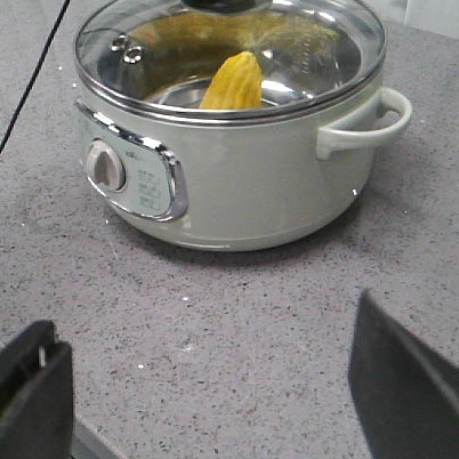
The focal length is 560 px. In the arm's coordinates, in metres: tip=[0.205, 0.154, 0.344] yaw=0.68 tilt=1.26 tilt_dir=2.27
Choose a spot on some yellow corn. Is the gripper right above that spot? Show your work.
Yellow corn: pixel (233, 81)
Spot straight below the gripper: below the picture
Error right in the picture: about 0.019 m
Error up in the picture: about 0.363 m
Picture right, in the arm's axes = (cos(yaw), sin(yaw)) = (cos(0.68), sin(0.68)) = (0.778, 0.629)
Picture up, in the arm's axes = (-sin(yaw), cos(yaw)) = (-0.629, 0.778)
Move = error right * picture right + error up * picture up = 0.019 * (0.778, 0.629) + 0.363 * (-0.629, 0.778) = (-0.214, 0.294) m
Target = tip + move = (0.205, 0.154) + (-0.214, 0.294) = (-0.009, 0.448) m
Distance to move = sqrt((-0.214)^2 + 0.294^2) = 0.364 m
Lined up (within 0.02 m)? 0.364 >= 0.02, so no
